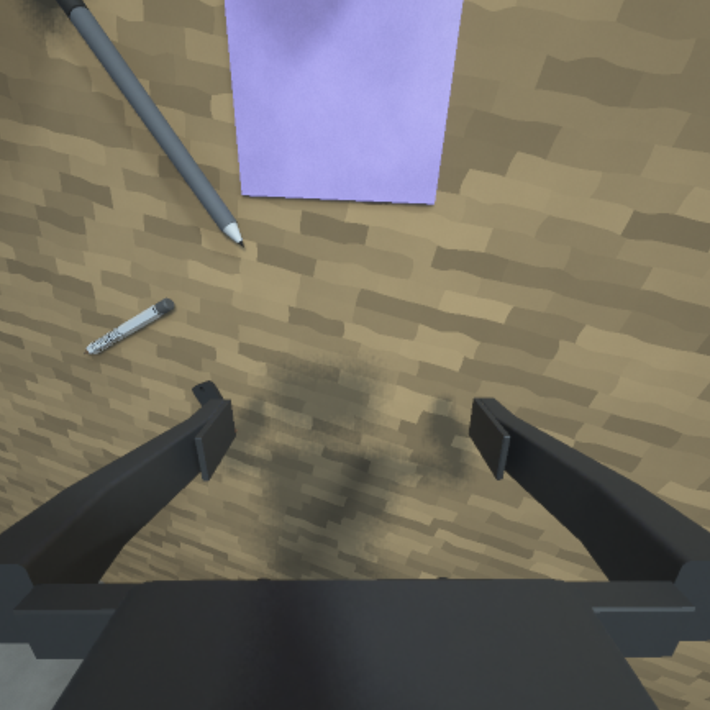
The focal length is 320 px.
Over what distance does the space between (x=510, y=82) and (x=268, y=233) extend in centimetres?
12.9

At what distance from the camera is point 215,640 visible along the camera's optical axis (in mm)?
49

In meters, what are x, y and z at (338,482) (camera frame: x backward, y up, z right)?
(-0.245, -0.100, -0.014)

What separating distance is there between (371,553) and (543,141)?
0.299 m

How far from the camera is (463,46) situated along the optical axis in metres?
0.131

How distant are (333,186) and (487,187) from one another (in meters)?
0.073

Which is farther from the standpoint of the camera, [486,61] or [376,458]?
[376,458]

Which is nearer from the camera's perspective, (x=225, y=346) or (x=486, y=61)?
(x=486, y=61)

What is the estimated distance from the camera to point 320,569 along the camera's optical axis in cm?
29.5

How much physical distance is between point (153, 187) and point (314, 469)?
0.212m

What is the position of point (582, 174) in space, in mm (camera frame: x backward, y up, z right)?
(-140, 77, 98)

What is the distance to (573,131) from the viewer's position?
13.5cm

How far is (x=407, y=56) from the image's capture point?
135mm

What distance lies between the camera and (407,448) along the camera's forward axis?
0.219 metres

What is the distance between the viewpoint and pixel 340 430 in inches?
8.83

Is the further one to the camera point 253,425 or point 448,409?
point 253,425

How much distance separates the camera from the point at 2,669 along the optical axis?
1.055 ft
